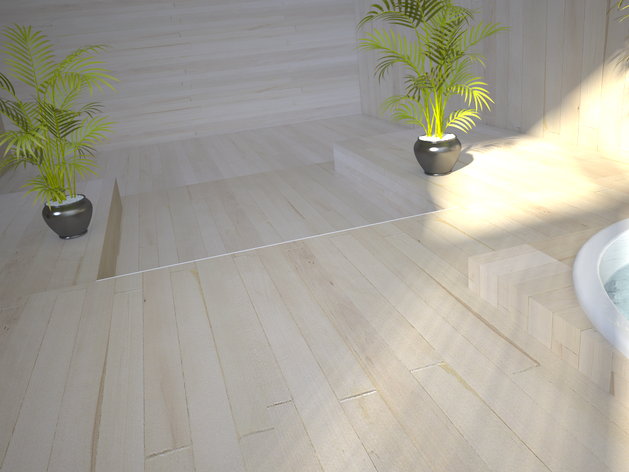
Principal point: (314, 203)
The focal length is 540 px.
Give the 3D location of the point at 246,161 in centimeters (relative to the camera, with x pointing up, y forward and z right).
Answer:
(42, 556, -70)

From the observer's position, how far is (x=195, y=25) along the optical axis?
22.4 ft

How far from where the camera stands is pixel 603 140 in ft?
11.9

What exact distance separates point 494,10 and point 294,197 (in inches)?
89.3

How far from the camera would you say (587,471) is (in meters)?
1.20

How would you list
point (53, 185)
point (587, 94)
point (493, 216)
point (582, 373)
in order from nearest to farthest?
point (582, 373) < point (493, 216) < point (53, 185) < point (587, 94)

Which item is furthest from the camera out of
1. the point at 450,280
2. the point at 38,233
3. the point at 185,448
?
the point at 38,233

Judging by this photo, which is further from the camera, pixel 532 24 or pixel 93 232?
pixel 532 24

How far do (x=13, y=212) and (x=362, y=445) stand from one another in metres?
3.16

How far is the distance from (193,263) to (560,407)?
1648mm

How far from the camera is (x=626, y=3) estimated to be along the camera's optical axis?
3.27 meters

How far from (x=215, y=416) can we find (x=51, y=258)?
1677 mm

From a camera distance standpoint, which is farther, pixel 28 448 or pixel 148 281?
pixel 148 281

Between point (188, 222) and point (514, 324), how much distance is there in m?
2.65

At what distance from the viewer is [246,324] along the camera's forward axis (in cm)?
194

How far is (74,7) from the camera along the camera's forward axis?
638 cm

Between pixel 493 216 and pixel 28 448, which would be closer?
pixel 28 448

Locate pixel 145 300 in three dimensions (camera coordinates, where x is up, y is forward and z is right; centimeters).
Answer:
(-39, 220, -68)

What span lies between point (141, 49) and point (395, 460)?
6418mm

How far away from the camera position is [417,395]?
149 centimetres

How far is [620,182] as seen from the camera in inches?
119

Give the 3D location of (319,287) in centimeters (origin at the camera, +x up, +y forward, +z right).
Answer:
(-34, 216, 2)

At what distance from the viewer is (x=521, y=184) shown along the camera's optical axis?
10.3ft
